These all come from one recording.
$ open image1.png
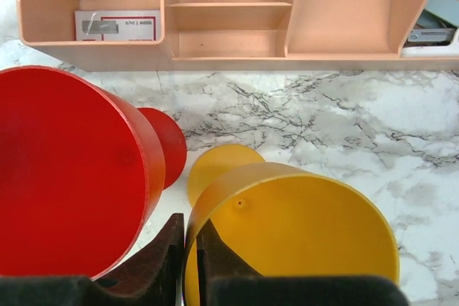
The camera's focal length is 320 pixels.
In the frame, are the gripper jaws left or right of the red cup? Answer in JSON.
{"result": "right"}
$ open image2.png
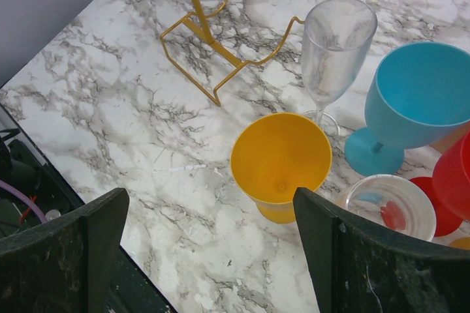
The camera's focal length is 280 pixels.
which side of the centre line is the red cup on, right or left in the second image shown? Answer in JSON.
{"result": "right"}
